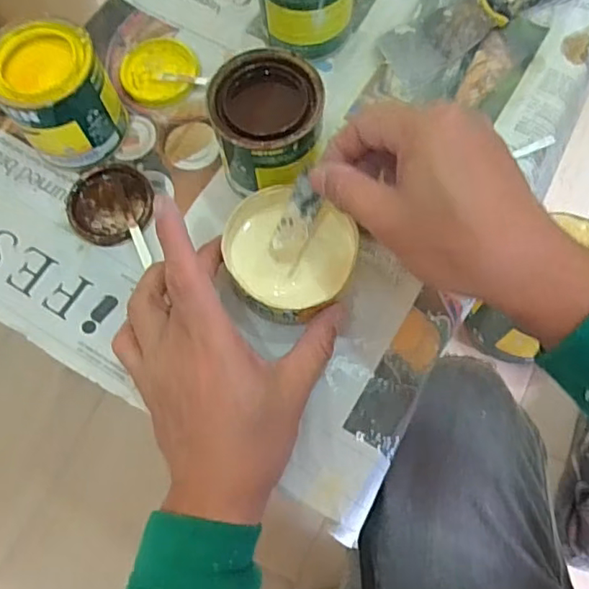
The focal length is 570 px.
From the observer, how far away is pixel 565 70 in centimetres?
43.0

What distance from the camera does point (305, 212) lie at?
347 millimetres

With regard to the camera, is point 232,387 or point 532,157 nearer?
point 232,387

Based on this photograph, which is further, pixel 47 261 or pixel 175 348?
pixel 47 261

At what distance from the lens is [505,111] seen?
1.398 feet

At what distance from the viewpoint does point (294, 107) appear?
349 millimetres

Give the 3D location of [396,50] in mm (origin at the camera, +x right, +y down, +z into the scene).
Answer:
(78, -187, 438)

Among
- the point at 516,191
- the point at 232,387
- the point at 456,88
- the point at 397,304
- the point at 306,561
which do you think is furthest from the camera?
the point at 306,561

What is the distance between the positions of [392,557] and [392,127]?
334 mm

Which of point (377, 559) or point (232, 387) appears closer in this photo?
point (232, 387)

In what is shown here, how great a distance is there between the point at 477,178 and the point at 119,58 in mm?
321

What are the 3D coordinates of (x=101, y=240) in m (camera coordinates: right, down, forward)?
(-0.135, -0.038, 0.400)

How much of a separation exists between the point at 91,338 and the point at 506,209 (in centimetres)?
27.4

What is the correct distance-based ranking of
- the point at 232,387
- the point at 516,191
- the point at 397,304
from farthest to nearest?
the point at 397,304
the point at 232,387
the point at 516,191

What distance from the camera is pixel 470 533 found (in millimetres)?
446

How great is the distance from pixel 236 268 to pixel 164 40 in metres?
0.216

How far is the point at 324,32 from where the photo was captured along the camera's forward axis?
1.384 ft

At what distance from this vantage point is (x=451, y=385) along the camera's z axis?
508 millimetres

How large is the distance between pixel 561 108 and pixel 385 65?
135 mm

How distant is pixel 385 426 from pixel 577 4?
36.3 cm

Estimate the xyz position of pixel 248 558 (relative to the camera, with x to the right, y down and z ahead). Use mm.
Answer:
(-25, 145, 313)

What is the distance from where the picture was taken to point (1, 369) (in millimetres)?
835

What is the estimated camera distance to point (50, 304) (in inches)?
15.39
